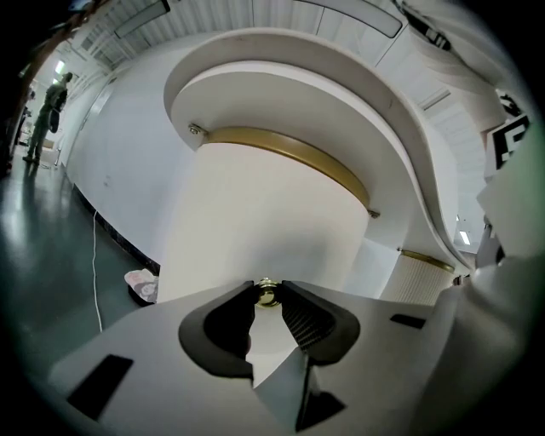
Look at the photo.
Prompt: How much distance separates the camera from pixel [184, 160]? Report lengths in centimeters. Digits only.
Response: 63.7

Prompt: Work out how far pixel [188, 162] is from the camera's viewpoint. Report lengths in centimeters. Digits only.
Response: 63.8

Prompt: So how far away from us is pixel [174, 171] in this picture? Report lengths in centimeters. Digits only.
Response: 63.7

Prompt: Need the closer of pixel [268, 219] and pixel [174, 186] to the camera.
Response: pixel [268, 219]

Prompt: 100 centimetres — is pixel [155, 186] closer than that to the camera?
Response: yes

